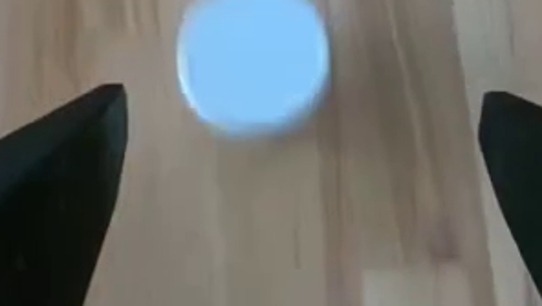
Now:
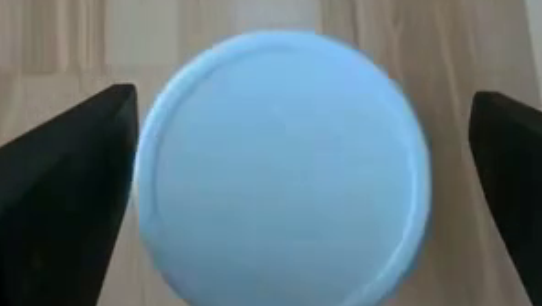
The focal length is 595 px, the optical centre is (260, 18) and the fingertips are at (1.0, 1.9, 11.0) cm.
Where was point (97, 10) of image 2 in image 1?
out of view
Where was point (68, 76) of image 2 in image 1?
[134, 30]
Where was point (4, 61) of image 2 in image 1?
[91, 21]
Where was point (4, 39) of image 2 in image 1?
[90, 7]
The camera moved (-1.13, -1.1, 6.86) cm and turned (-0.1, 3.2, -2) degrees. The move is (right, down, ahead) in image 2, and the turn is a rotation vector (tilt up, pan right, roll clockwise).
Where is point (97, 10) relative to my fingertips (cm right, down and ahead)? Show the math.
Same point in image 1: out of view, so can't triangulate
Estimated depth ≈ 14.4 cm
Right of the camera = (x - centre x) · depth / focal length = (97 - 260) · 14.4 / 595 = -3.9 cm
Down from the camera = (y - centre y) · depth / focal length = (10 - 18) · 14.4 / 595 = -0.2 cm
Offset = (right, down, depth) - fingertips = (-3.9, -0.2, 14.4) - (1.0, 1.9, 11.0) = (-4.9, -2.1, 3.4) cm
Between the fingers? no
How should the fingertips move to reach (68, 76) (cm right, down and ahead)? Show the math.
Same point in image 1: (134, 30)
Lens distortion: small
With the camera's turn undone = (134, 30) rotated by (0.1, -3.2, 2) degrees = (99, 24)
Shift in y = 24 - 76 = -52 px
Pixels from centre = 24 - 18 = 6 px
Depth = (focal length · move down - pixels from centre · move ahead) / shift = (595 · (-1.1) - 6 · 6.86) / (-52) = (-654.5 - 41.16) / (-52) = -695.66 / (-52) = 13.4 cm
Right of the camera = (x - centre x) · depth / focal length = (68 - 260) · 13.4 / 595 = -4.3 cm
Down from the camera = (y - centre y) · depth / focal length = (76 - 18) · 13.4 / 595 = 1.3 cm
Offset = (right, down, depth) - fingertips = (-4.3, 1.3, 13.4) - (1.0, 1.9, 11.0) = (-5.3, -0.6, 2.4) cm
Between the fingers? no
